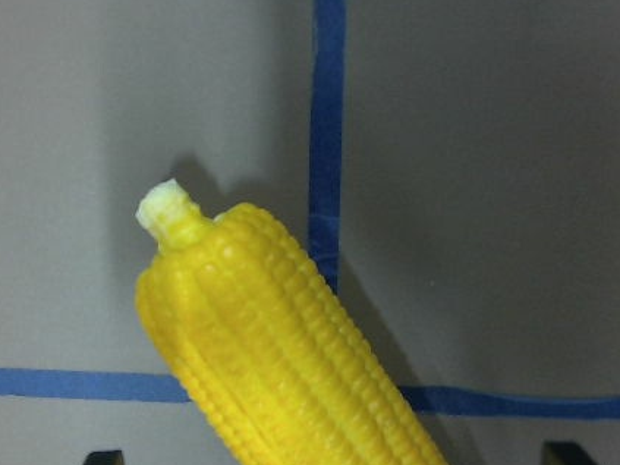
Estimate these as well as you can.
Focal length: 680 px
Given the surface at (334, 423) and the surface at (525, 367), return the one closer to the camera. surface at (334, 423)
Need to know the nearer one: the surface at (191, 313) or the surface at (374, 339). surface at (191, 313)
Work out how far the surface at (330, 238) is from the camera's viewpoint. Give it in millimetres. 220
